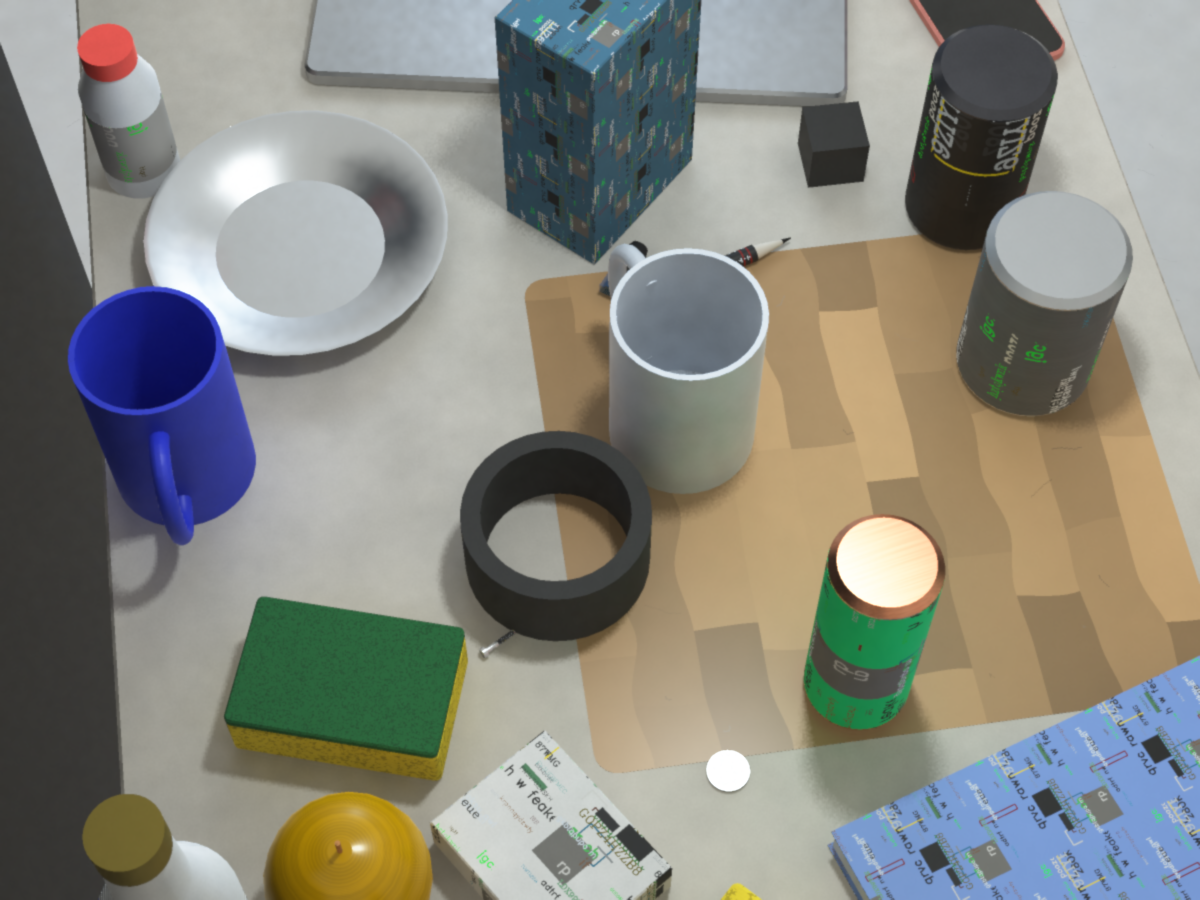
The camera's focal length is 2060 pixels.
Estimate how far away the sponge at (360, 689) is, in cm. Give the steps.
Real size: about 10.8 cm
Opposite edges: (237, 669), (457, 705)
Size in pixels = sqrt((457 - 237)^2 + (705 - 669)^2) = 223 px
Depth = focal length * real size / size in pixels = 2060 * 10.8 / 223 = 99.8 cm
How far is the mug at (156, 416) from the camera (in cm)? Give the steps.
Real size: about 7.3 cm
Opposite edges: (98, 441), (235, 384)
Size in pixels = sqrt((235 - 98)^2 + (441 - 384)^2) = 148 px
Depth = focal length * real size / size in pixels = 2060 * 7.3 / 148 = 101.6 cm
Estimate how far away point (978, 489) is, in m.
1.095
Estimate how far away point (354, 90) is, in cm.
123.4
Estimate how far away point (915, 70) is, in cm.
124.2
